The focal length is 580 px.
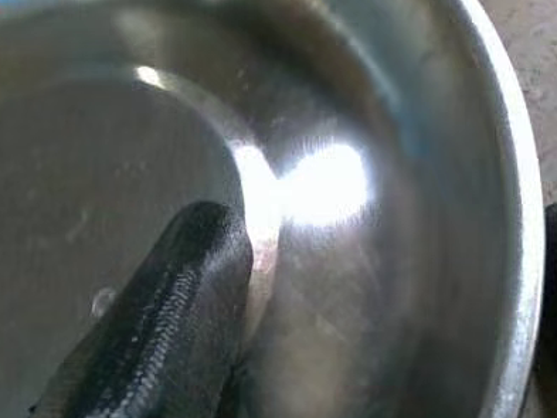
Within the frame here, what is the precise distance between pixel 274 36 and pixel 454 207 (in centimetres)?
6.6

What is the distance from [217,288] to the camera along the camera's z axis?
8.4 centimetres

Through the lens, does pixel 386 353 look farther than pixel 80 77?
No

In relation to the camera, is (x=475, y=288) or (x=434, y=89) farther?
(x=434, y=89)

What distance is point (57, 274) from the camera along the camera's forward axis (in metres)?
0.124

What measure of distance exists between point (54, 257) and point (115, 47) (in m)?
0.057

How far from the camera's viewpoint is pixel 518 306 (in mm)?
68

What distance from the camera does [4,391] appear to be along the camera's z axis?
11.4 cm

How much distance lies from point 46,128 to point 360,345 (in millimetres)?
93

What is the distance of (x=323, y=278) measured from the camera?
11.0 centimetres

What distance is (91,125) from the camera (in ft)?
0.465

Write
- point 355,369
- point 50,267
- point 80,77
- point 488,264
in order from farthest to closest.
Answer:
point 80,77, point 50,267, point 355,369, point 488,264

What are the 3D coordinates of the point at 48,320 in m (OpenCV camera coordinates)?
(-0.044, 0.022, 0.119)

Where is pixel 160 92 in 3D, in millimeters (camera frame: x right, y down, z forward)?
(-28, -29, 143)

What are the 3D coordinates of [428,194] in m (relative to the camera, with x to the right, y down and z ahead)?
(0.027, -0.003, 0.102)

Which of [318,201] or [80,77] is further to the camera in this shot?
[80,77]

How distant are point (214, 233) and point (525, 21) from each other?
93 mm

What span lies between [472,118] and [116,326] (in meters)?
0.061

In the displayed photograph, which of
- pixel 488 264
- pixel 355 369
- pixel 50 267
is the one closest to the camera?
pixel 488 264

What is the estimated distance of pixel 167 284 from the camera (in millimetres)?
75

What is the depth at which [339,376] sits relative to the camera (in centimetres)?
10.0

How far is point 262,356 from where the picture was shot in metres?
0.105

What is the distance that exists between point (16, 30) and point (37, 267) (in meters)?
0.069
